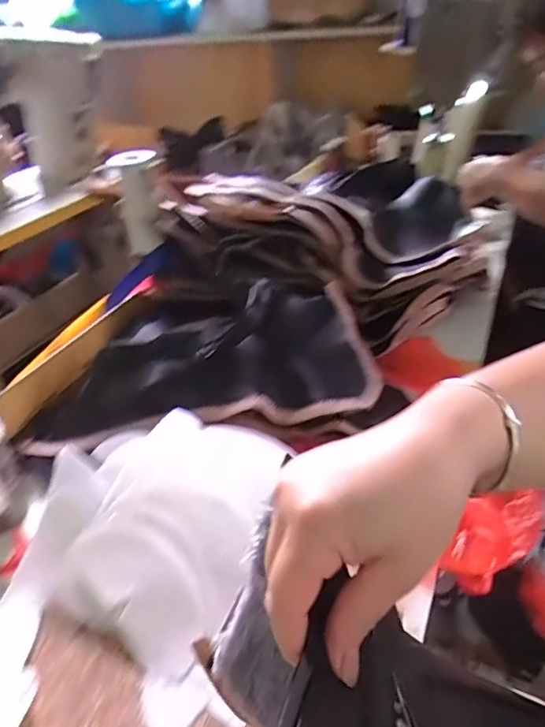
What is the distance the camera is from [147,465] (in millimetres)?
521

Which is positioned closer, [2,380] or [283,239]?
[283,239]

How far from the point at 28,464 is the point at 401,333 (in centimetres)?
54.2

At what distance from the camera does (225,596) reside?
17.06 inches

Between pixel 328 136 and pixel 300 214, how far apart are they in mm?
1564

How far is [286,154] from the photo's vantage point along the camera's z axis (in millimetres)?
2441

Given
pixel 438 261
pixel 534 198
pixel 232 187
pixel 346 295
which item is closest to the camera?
pixel 438 261

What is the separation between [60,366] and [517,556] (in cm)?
65.6

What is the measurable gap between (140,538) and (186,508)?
49 mm

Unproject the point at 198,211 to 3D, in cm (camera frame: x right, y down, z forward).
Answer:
(-11.3, -23.2, 77.8)

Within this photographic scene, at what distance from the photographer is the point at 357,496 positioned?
0.646 feet

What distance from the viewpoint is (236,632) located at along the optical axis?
0.999 ft

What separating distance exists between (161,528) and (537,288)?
0.95 metres

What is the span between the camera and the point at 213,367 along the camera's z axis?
0.64 m

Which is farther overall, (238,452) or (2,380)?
(2,380)

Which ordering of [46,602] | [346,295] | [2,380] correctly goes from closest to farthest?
[46,602]
[346,295]
[2,380]

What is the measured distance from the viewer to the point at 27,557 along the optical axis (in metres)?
0.47

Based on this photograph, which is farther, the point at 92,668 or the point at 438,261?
the point at 438,261

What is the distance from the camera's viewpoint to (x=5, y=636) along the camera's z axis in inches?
16.69

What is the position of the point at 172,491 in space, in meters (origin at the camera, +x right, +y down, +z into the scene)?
(-0.098, 0.126, 0.502)

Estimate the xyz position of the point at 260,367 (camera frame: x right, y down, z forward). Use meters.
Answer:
(-0.016, 0.006, 0.651)

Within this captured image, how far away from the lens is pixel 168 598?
434 millimetres

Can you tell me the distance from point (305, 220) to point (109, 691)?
0.61m
